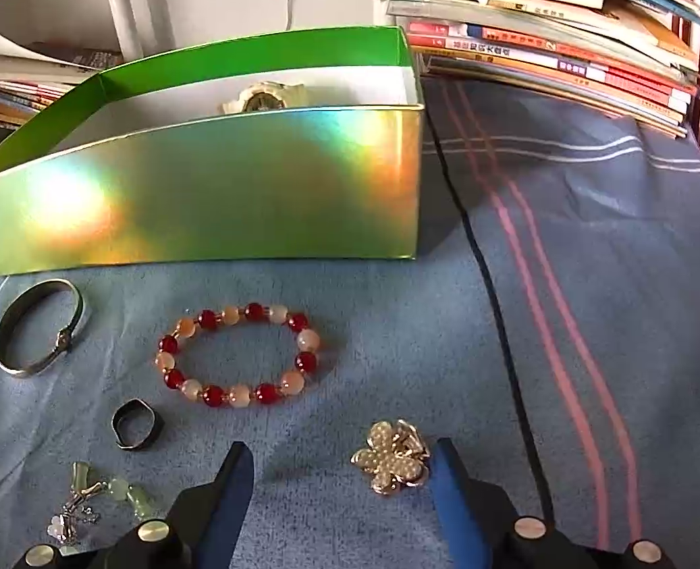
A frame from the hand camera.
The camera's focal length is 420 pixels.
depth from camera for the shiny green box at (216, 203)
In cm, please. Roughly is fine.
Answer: 17cm
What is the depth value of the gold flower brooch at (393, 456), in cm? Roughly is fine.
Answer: 12cm
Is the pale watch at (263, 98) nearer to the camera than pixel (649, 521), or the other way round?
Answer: Pixel (649, 521)
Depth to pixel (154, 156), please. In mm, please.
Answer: 152mm
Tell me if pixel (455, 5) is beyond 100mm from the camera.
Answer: Yes
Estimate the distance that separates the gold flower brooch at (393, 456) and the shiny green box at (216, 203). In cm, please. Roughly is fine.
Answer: 12cm
